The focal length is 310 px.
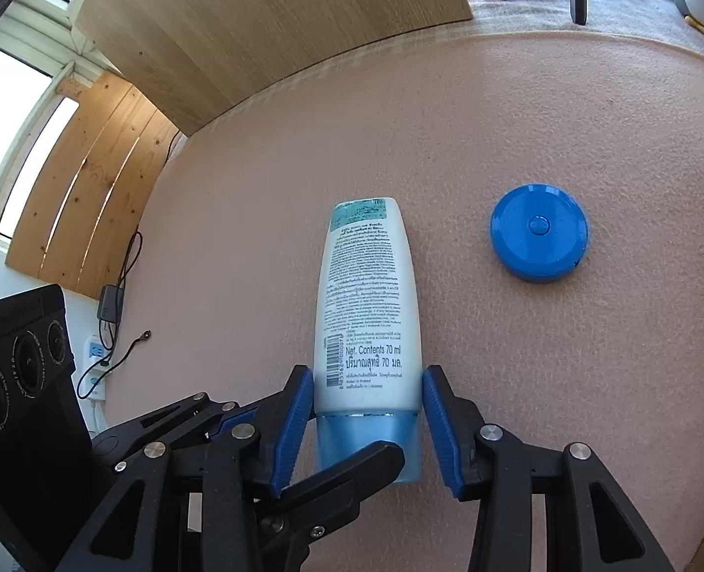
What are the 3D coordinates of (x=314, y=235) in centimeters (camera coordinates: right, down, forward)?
(-2.5, -3.5, 20.8)

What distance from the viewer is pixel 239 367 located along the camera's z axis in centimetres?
21.1

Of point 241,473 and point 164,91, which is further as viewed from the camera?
point 164,91

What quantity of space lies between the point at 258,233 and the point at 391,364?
176 mm

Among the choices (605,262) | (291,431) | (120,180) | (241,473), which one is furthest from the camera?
(120,180)

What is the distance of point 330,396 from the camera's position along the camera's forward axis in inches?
4.37

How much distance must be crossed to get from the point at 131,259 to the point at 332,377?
521 millimetres

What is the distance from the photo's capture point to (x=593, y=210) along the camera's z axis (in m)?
0.11

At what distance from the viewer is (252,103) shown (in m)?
0.36

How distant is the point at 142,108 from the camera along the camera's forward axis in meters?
0.46

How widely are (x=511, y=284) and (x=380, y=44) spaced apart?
0.29m

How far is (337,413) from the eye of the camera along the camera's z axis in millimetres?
107

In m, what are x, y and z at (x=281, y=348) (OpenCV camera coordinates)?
(-0.046, 0.040, 0.194)

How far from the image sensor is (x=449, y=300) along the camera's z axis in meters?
0.14

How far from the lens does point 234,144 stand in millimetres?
335

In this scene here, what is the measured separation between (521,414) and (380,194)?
0.487 ft

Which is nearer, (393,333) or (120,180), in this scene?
(393,333)

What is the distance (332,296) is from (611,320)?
0.13 meters

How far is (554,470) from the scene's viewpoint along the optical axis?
58 millimetres

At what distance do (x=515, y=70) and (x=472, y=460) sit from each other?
0.789 ft

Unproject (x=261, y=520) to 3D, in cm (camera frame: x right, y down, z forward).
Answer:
(-2.3, 5.8, 5.8)

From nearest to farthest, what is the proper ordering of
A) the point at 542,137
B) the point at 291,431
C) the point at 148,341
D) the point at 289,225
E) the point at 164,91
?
the point at 291,431 < the point at 542,137 < the point at 289,225 < the point at 148,341 < the point at 164,91

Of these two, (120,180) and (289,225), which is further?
(120,180)
